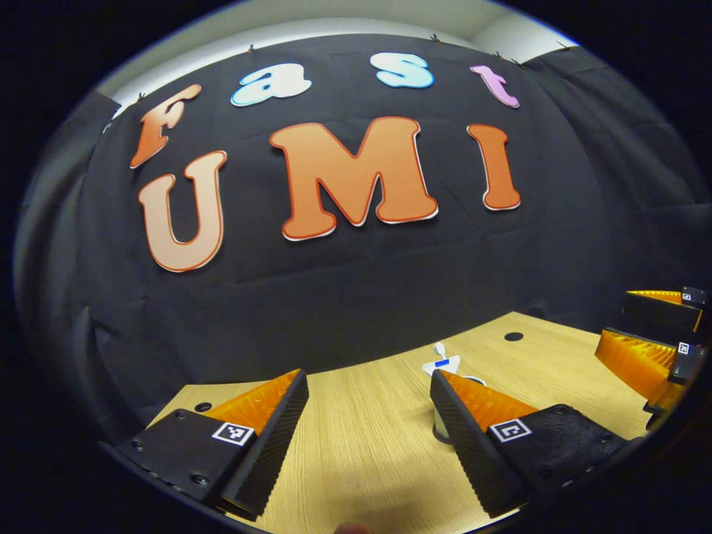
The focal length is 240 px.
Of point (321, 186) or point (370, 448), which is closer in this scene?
point (370, 448)

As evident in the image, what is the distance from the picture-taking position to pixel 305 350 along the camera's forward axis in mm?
618

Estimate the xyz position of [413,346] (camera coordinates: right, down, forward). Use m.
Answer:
(0.177, 0.279, 0.679)

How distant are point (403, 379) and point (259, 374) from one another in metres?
0.43

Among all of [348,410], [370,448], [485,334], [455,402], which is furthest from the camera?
[485,334]

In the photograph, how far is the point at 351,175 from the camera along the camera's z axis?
55.6 cm

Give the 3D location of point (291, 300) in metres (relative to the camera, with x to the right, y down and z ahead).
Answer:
(-0.168, 0.096, 0.590)

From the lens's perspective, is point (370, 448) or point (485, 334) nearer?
point (370, 448)

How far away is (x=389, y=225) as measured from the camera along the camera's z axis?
59.6 centimetres

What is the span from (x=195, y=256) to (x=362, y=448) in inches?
25.78

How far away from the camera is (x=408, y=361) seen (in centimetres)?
65.5

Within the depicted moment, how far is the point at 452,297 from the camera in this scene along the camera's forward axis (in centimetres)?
65.9

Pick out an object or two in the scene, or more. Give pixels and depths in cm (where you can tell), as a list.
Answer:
- cup (437, 429)
- toothpaste (443, 364)
- desktop (362, 445): 35.3 cm

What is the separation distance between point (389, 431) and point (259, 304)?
18.58 inches

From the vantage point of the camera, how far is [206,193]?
1.675 ft

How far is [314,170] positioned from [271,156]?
128mm

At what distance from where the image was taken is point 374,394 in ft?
1.74

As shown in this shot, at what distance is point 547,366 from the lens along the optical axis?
422 millimetres
